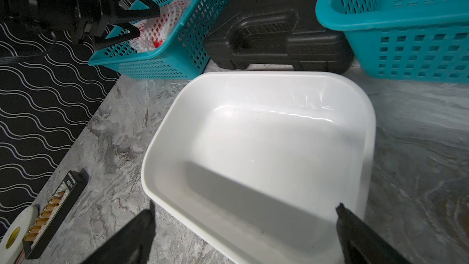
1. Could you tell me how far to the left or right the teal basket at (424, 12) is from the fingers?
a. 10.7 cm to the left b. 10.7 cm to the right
b. 10.7 cm to the right
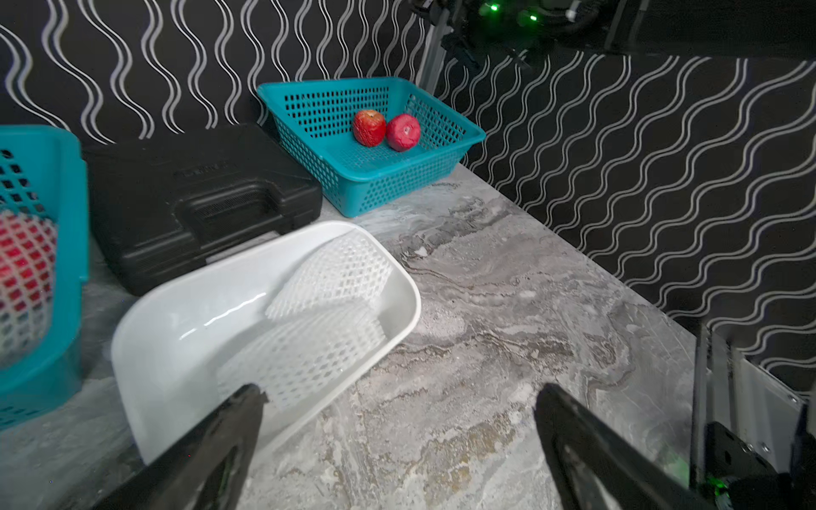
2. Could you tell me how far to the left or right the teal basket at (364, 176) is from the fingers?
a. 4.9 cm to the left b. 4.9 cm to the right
a. 4.9 cm to the left
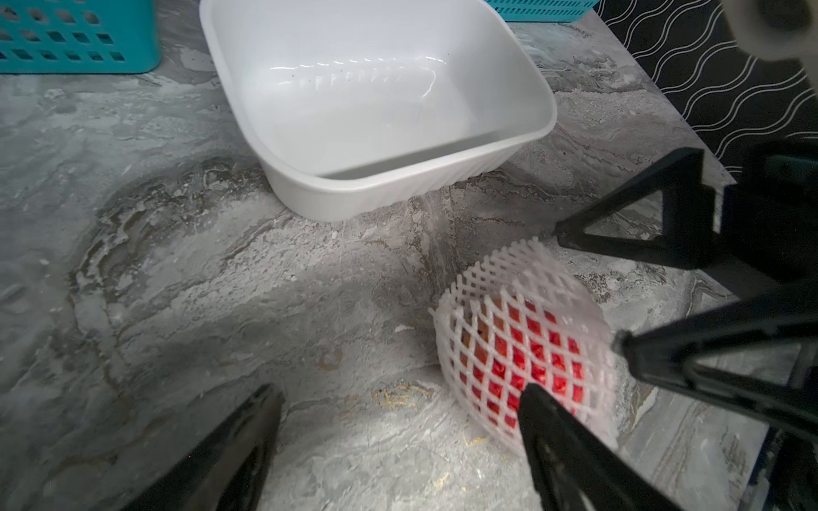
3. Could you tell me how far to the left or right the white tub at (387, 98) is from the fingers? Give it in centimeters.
1.4 cm to the left
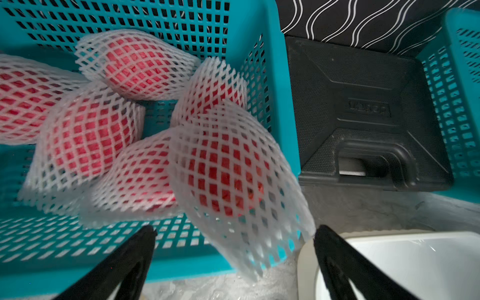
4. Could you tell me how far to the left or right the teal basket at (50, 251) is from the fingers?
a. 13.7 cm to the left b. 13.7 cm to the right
a. 13.7 cm to the left
